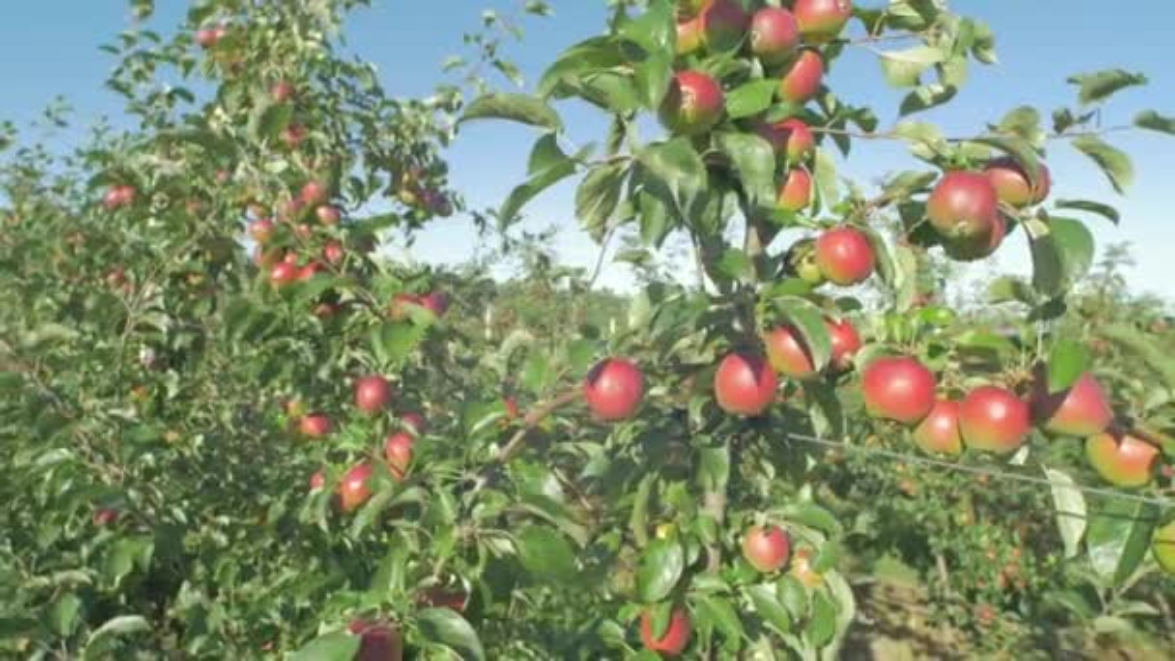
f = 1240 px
Is the ripe red apple seen at [994, 420] in excess of 110 inches from the lens?
No.
Give the depth of the shaded apple seen at [1071, 406] relative to the camera.
46.6 inches.
Quick sanity check: the green leaf seen at [513, 111] more than 100 inches out from the camera?
No.
How far does the camera sit from the surface at [733, 300]?
49.3 inches.
distance from camera to the surface at [1108, 430]?
47.5 inches.
Estimate how far from the lens the surface at [503, 544] is.
50.5 inches.
